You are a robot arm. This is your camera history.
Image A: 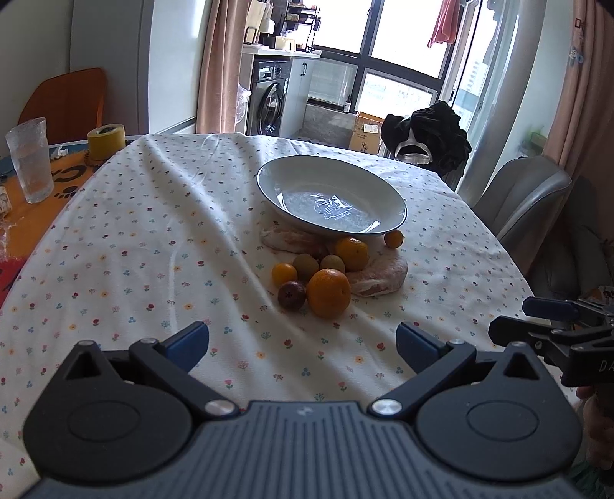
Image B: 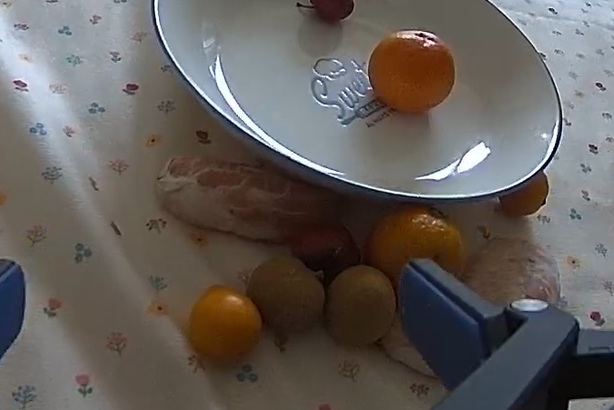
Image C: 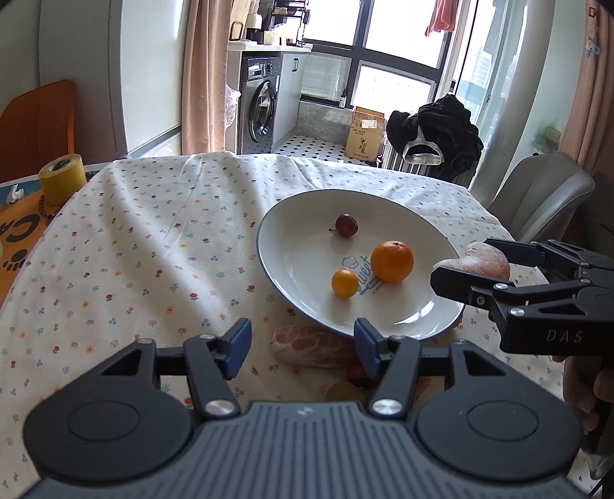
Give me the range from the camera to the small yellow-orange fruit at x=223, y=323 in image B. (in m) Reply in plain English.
It's roughly 0.209 meters from the lens.
